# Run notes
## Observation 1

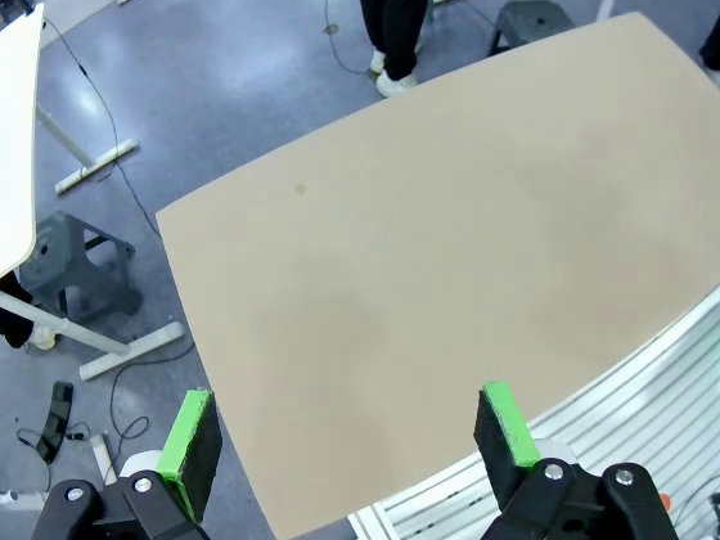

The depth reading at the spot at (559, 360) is 629 millimeters.
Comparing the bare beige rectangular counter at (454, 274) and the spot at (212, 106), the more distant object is the spot at (212, 106).
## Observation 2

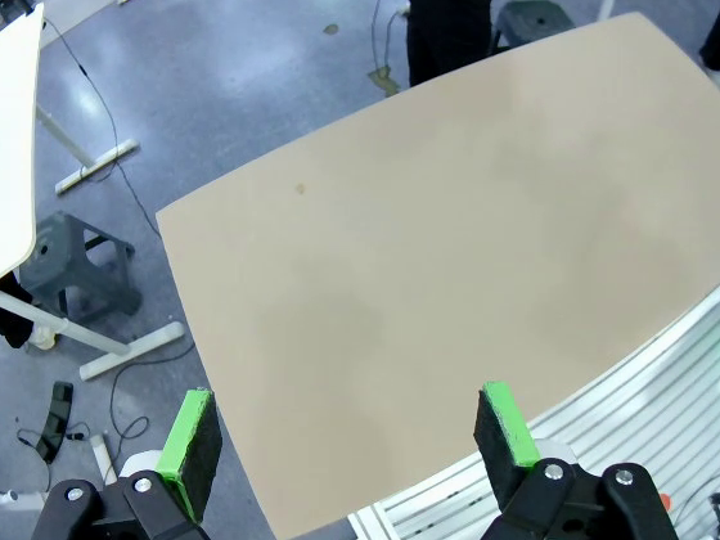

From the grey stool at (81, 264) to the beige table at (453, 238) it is 1346 millimeters.
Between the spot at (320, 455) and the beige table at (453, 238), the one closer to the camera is the spot at (320, 455).
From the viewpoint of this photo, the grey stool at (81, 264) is 1451 millimeters away.
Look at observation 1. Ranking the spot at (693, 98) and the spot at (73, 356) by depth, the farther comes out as the spot at (73, 356).
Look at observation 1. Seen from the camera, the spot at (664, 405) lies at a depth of 702 millimeters.
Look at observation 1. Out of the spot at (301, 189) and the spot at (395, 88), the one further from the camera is the spot at (395, 88).
